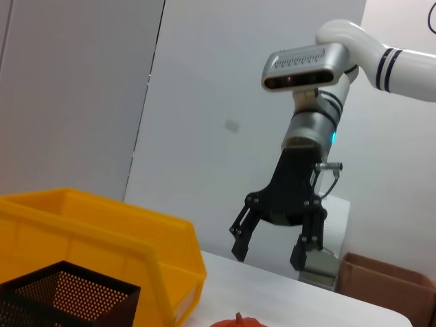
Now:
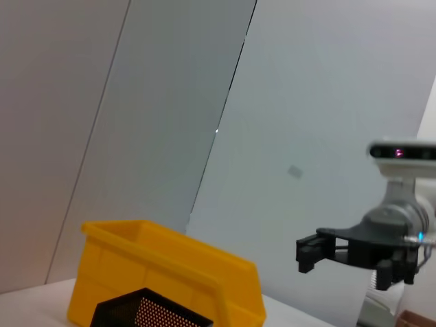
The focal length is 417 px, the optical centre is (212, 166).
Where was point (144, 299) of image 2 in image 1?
[63, 273]
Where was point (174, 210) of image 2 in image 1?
[108, 177]
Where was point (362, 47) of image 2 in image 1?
out of view
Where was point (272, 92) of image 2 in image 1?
[202, 44]
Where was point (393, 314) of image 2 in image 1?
[337, 257]
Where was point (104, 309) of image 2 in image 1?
[8, 289]
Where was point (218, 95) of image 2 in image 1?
[145, 50]
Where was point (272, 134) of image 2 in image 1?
[206, 89]
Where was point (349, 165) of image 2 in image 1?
[284, 116]
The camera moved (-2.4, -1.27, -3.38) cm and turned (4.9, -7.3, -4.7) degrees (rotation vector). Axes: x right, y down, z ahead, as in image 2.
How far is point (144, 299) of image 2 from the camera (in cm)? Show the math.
In image 1: (63, 273)
Lens distortion: small
Corrected for the turn = (63, 273) rotated by (-4.9, 7.3, 4.7) degrees = (108, 297)
Disparity in x = 108 − 144 = -36 px
Pixels from centre = 108 − 212 = -104 px
Depth = (focal length × move right − pixels from centre × move ahead) / disparity = (417 × (-2.4) − (-104) × (-3.38)) / (-36) = (-1000.8 − 351.52) / (-36) = -1352.32 / (-36) = 37.6 cm
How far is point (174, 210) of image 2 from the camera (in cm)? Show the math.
In image 1: (108, 177)
Lens distortion: small
Corrected for the turn = (108, 177) rotated by (-4.9, 7.3, 4.7) degrees = (161, 206)
Disparity in x = 161 − 174 = -13 px
Pixels from centre = 161 − 212 = -51 px
Depth = (focal length × move right − pixels from centre × move ahead) / disparity = (417 × (-2.4) − (-51) × (-3.38)) / (-13) = (-1000.8 − 172.38) / (-13) = -1173.18 / (-13) = 90.2 cm
